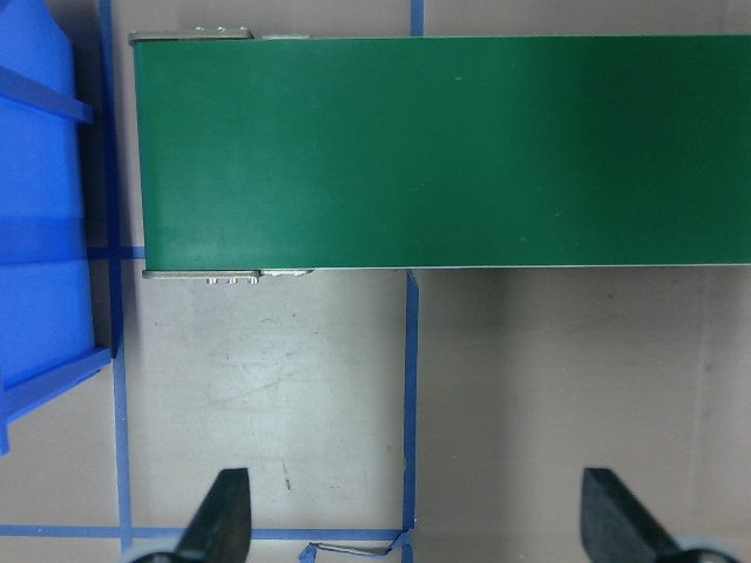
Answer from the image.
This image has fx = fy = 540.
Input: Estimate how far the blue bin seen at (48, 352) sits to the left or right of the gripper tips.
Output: left by 24.3 centimeters
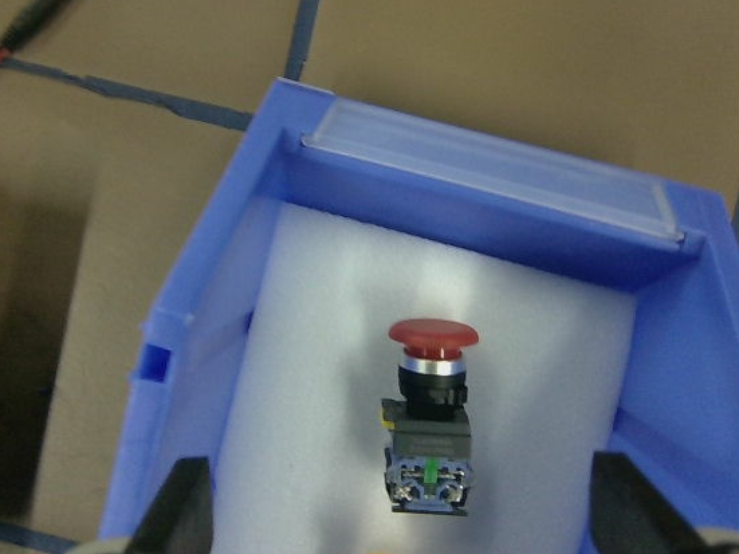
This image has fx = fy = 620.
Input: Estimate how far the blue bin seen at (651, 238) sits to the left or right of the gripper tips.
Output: right by 10.7 centimeters
